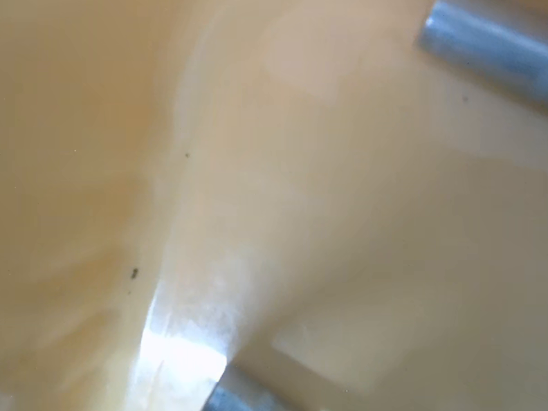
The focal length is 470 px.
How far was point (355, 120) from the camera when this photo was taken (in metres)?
0.09

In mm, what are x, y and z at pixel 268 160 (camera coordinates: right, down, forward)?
(-2, -9, 99)

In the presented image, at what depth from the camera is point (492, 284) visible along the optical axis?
0.311 ft

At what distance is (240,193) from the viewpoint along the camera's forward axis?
101 mm

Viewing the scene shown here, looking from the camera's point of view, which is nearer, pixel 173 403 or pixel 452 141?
pixel 452 141

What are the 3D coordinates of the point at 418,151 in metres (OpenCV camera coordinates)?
(0.028, -0.010, 0.093)

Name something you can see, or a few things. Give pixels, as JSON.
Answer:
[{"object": "storage box", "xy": [25, 84]}]

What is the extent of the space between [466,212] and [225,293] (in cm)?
5.3

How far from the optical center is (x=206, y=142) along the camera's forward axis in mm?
100

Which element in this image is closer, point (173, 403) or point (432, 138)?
point (432, 138)

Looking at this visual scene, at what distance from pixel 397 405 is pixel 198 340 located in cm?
4.7

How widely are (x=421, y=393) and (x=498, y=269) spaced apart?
30 mm

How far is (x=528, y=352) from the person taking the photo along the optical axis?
0.10m

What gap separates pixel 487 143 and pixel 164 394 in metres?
0.09

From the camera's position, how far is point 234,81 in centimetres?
9.7

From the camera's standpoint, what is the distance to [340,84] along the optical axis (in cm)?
9.3

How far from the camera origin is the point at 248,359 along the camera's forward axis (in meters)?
0.11
